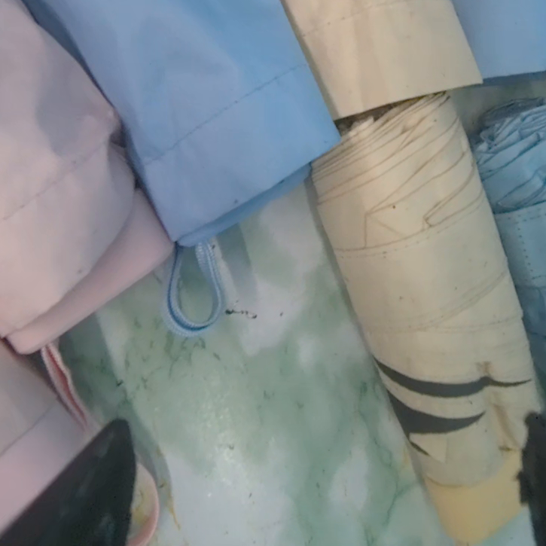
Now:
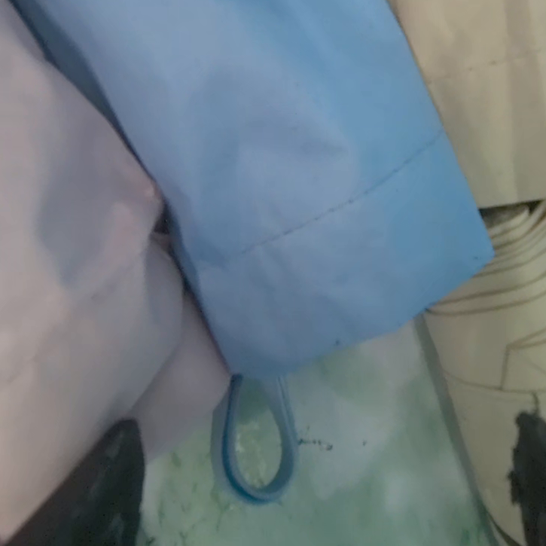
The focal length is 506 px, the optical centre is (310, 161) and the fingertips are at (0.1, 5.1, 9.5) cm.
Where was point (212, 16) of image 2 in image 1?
out of view
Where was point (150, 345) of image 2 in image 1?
[113, 204]
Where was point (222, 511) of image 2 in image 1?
[173, 362]
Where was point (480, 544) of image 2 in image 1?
[375, 393]
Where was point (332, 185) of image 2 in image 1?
[224, 92]
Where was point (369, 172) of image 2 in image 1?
[248, 83]
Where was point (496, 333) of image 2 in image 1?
[357, 206]
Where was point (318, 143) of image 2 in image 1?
[214, 65]
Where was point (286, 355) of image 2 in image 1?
[203, 215]
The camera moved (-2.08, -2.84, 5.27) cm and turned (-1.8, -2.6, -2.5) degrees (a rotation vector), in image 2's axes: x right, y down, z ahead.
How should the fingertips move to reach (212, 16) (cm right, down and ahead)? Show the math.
In image 1: out of view, so can't triangulate
Depth by eye: about 9.0 cm
Right of the camera: about -1.7 cm
Down from the camera: about -2.4 cm
Offset = (right, down, depth) - fingertips = (-1.7, -2.4, 9.0) - (0.1, 5.1, 9.5) = (-1.8, -7.5, -0.5) cm
If I closed now, would that point be between the fingertips? no
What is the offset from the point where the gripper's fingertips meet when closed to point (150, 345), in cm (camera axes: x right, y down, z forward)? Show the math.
In image 1: (113, 204)
Lens distortion: small
Without the rotation = (113, 204) rotated by (1.8, 2.6, 2.5) degrees = (138, 179)
Disparity in y = 179 - 345 = -166 px
Pixels from centre = 179 - 161 = 18 px
Depth = (focal length * move down - pixels from centre * move ahead) / disparity = (506 * (-2.84) - 18 * 5.27) / (-166) = (-1437.04 - 94.86) / (-166) = -1531.9 / (-166) = 9.2 cm
Right of the camera: about -2.9 cm
Down from the camera: about 3.1 cm
Offset = (right, down, depth) - fingertips = (-2.9, 3.1, 9.2) - (0.1, 5.1, 9.5) = (-3.0, -2.0, -0.3) cm
If I closed now, would that point be between the fingertips? no
